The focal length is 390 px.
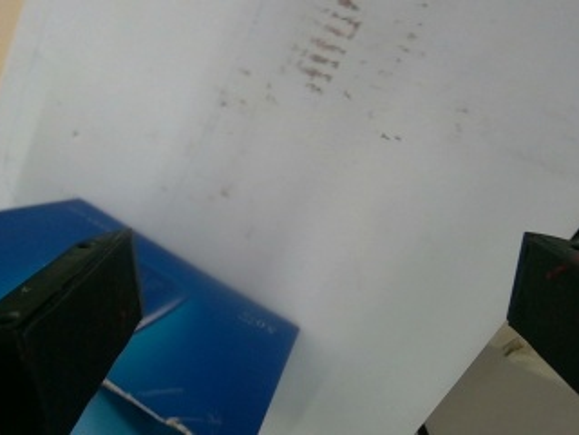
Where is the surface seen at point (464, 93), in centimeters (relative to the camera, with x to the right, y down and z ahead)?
(13.6, -9.7, 30.8)

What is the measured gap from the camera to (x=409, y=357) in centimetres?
33.7

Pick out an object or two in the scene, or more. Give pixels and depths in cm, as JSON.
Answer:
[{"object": "blue box", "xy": [199, 354], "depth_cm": 26.1}]

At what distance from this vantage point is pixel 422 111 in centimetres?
31.6

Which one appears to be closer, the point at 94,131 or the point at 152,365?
the point at 152,365

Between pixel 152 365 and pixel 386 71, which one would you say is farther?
pixel 386 71

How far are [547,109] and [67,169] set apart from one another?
416mm

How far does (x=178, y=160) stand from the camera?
0.354 metres

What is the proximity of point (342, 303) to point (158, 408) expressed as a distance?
18.1 centimetres

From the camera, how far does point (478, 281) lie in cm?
31.5

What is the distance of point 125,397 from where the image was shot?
21.1 centimetres

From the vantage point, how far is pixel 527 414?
29.64 inches

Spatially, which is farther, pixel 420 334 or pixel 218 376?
pixel 420 334

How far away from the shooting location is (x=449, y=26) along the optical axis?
30.4 cm

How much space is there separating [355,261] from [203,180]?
0.152m

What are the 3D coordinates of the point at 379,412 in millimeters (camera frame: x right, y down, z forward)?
(80, 174, 351)

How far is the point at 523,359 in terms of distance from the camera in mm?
431

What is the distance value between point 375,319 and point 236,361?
0.131 m
